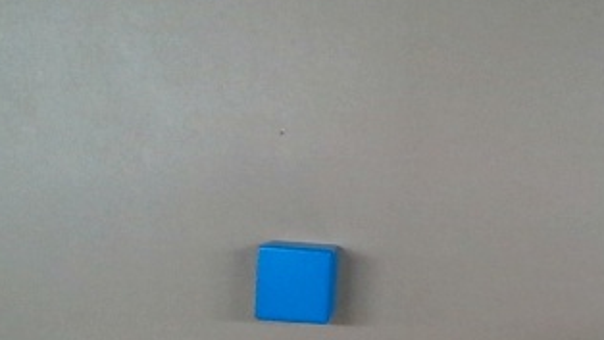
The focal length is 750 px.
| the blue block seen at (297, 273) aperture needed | 5 cm |
